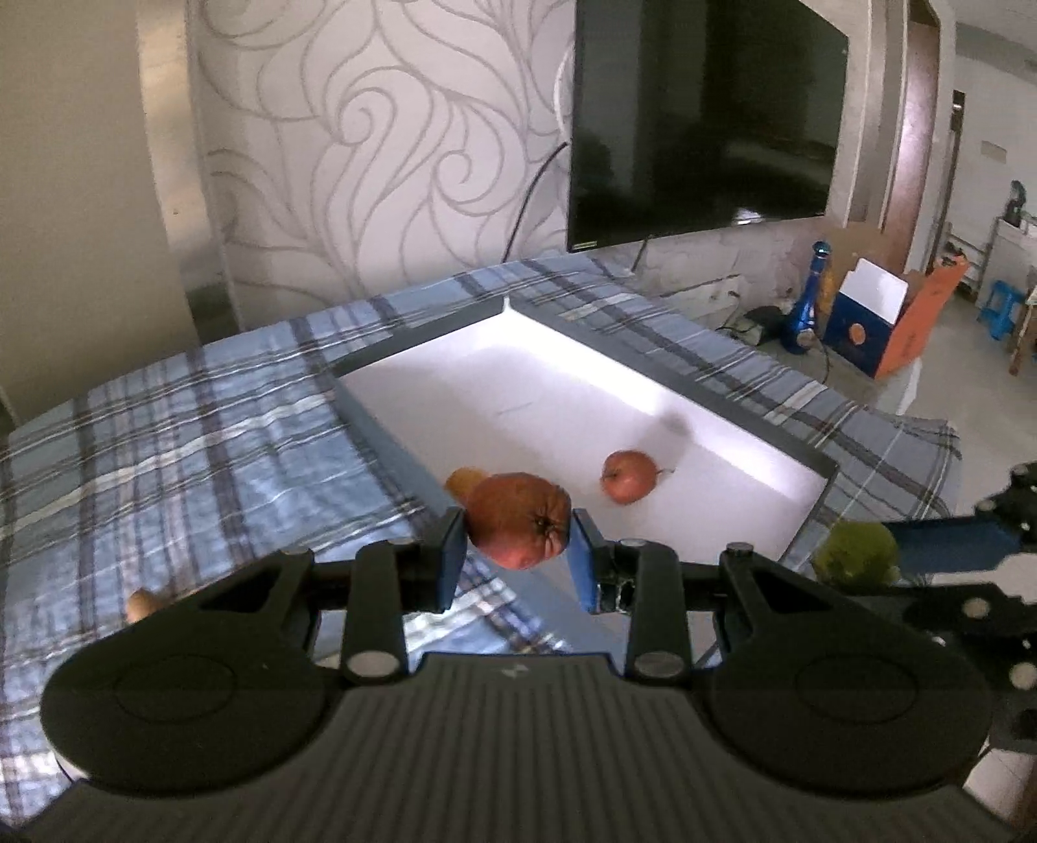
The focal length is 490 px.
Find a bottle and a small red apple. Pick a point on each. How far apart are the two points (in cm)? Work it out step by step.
Bottle: at (809, 298), depth: about 107.4 cm
Small red apple: at (629, 477), depth: about 26.1 cm
Difference in the image plane: about 76.8 cm
Depth difference = 107.4 - 26.1 = 81.3 cm
Straight-line distance = sqrt(difference in the image plane^2 + depth difference^2) = sqrt(76.8^2 + 81.3^2) = 111.8 cm
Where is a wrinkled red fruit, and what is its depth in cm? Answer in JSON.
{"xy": [520, 529], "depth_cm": 13.7}
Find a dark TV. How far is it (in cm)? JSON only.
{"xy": [700, 117], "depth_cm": 66.0}
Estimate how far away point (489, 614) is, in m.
0.225
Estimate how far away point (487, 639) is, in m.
0.213
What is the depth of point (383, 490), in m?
0.291
